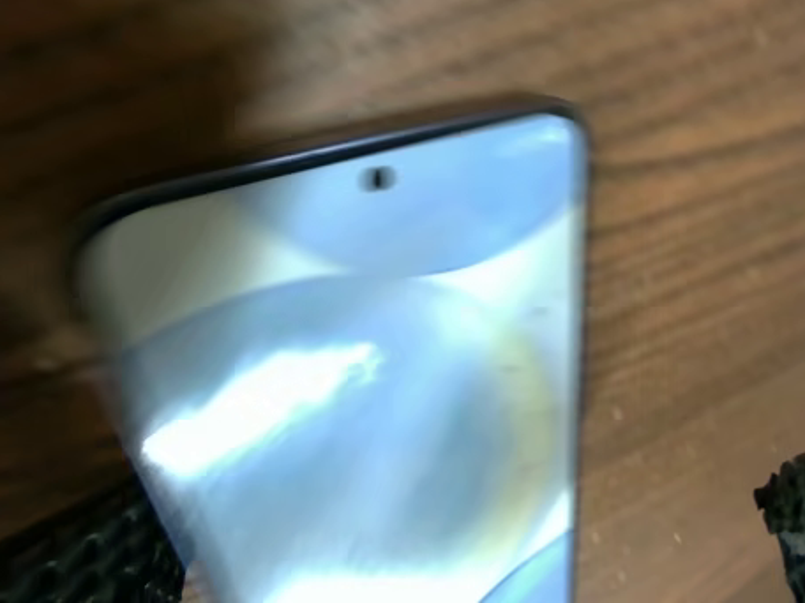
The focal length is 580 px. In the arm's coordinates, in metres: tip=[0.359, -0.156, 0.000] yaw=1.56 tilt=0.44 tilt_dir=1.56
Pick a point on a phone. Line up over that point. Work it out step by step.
Phone: pixel (329, 288)
Spot straight below the gripper: (437, 457)
Gap right in the image ≈ -0.016 m
Gap up in the image ≈ 0.036 m
Image right, in the arm's axes = (cos(yaw), sin(yaw)) = (cos(1.56), sin(1.56)) = (0.011, 1.000)
Image up, in the arm's axes = (-sin(yaw), cos(yaw)) = (-1.000, 0.011)
Move = gap right * image right + gap up * image up = -0.016 * (0.011, 1.000) + 0.036 * (-1.000, 0.011) = (-0.036, -0.016) m
New position = tip + move = (0.359, -0.156) + (-0.036, -0.016) = (0.323, -0.172) m
Distance to move = sqrt((-0.036)^2 + (-0.016)^2) = 0.039 m
Already lined up (within 0.02 m)? 0.039 >= 0.02, so no
